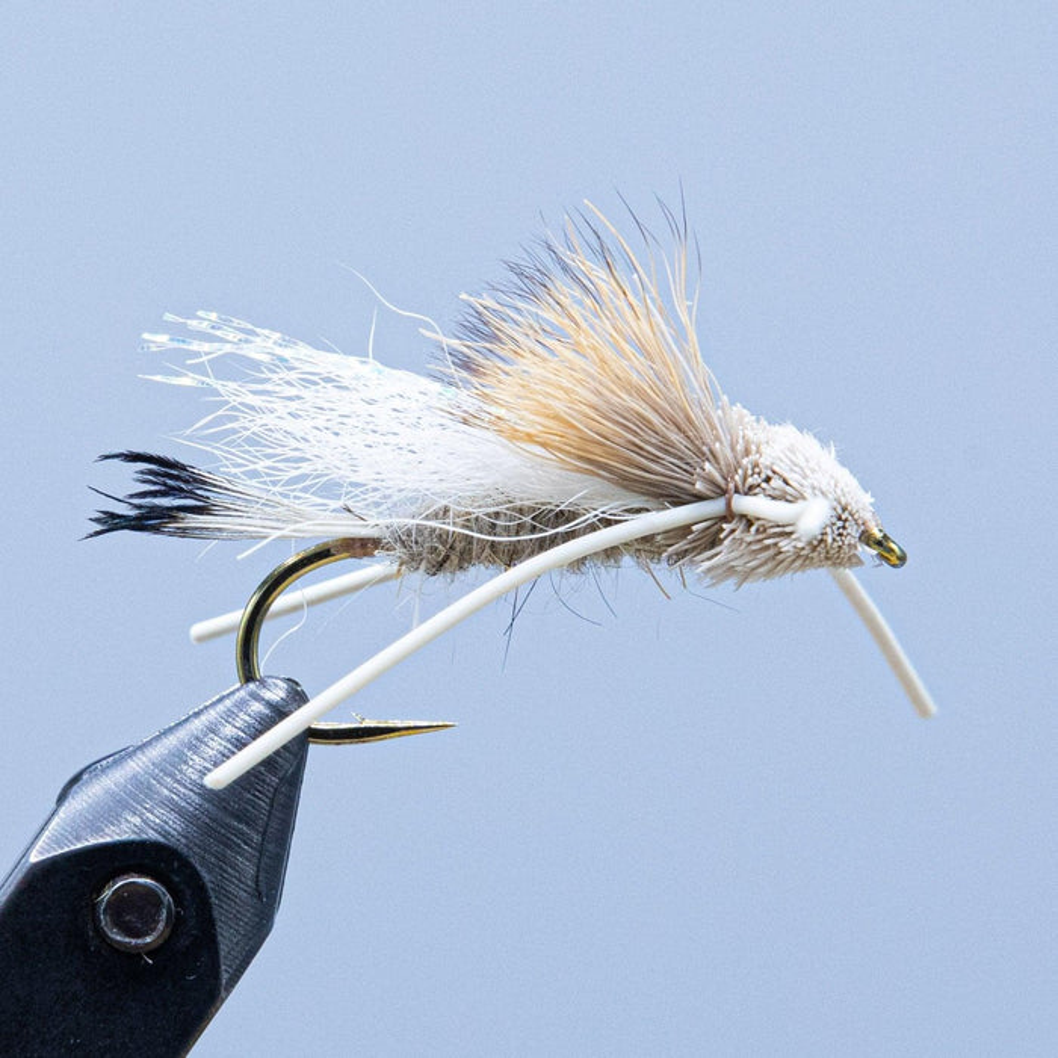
<question>Estimate the actual length of the artificial fly. Round it.</question>
<answer>3 centimetres</answer>
<question>Can the hand, opened 3 centimetres, get around the artificial fly? Write 1 for yes and 0 for no.</question>
<answer>1</answer>
<question>how far away is the metal screw on vise from the camera in this shot
Round it.</question>
<answer>7 centimetres</answer>
